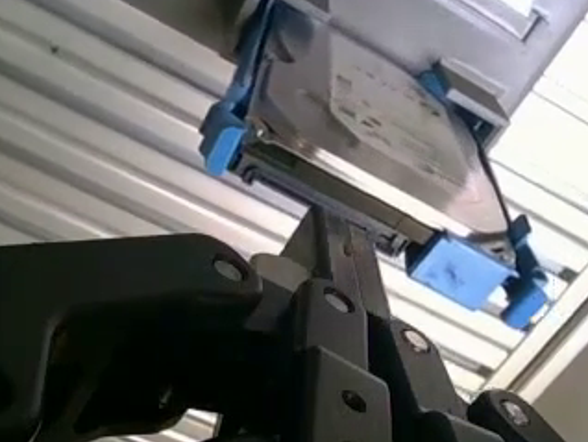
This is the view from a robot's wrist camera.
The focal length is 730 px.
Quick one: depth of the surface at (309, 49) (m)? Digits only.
0.288

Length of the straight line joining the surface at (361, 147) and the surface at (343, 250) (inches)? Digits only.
4.0

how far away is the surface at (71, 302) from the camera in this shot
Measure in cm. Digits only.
8.5

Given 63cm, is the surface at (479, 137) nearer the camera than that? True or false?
true

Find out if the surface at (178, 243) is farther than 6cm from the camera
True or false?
true

